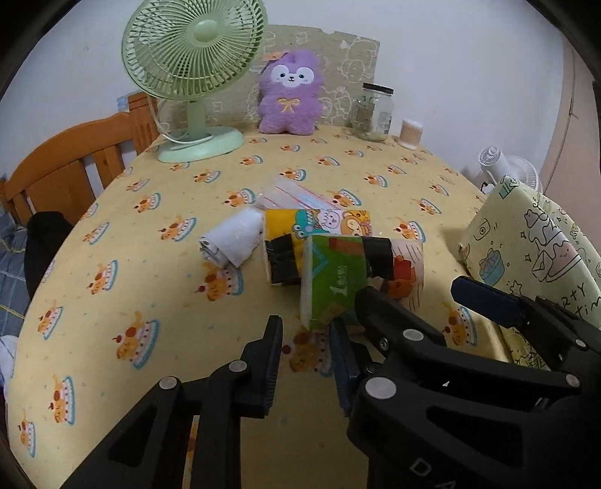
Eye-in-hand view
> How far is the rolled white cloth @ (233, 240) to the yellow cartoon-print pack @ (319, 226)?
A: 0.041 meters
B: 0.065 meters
B
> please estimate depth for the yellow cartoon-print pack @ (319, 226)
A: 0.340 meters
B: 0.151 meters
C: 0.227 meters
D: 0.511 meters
B
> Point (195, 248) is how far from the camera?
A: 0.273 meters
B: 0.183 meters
B
